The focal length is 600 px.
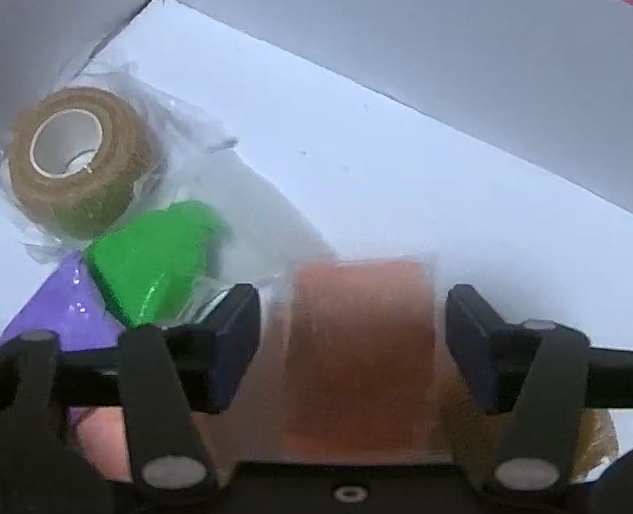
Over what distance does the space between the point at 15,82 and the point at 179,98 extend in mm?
69

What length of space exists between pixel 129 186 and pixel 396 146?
10.4 cm

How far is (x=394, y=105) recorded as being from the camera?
0.779 feet

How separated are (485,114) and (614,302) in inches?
3.52

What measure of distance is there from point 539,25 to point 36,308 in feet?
0.599

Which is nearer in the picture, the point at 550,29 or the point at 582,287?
the point at 550,29

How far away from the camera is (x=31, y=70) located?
207 millimetres

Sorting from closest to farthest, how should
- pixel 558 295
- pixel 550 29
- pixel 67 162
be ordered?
pixel 550 29 < pixel 67 162 < pixel 558 295

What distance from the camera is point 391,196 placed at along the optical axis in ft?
0.731

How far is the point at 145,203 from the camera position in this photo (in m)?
0.197

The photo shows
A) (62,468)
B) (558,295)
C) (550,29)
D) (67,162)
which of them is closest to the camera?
(62,468)

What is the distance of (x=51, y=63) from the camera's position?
8.51 inches

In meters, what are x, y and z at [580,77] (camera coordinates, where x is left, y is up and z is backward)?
(-0.088, 0.058, -0.177)

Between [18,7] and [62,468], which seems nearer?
[62,468]

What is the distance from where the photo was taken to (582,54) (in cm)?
16.9

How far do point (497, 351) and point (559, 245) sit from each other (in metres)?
0.143

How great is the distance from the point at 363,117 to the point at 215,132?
0.059 m

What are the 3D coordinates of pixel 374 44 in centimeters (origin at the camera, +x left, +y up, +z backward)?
(-2.2, 8.0, -21.5)

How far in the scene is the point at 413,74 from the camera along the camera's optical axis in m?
0.219

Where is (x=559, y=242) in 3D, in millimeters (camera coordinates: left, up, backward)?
(-94, 4, -217)

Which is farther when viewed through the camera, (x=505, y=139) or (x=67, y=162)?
(x=505, y=139)

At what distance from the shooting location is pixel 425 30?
196mm

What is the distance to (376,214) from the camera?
220mm
